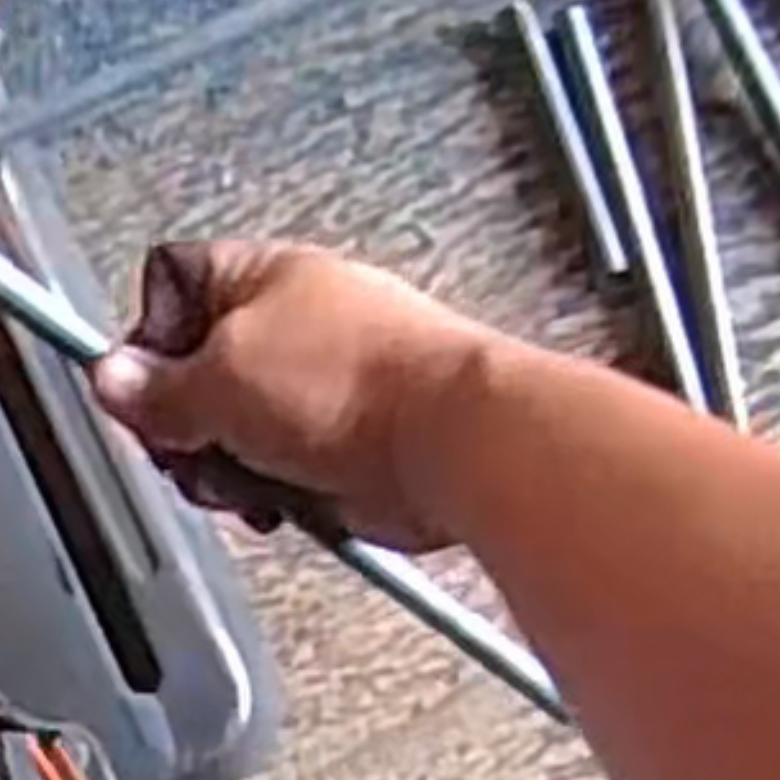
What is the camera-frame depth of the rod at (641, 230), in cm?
67.0
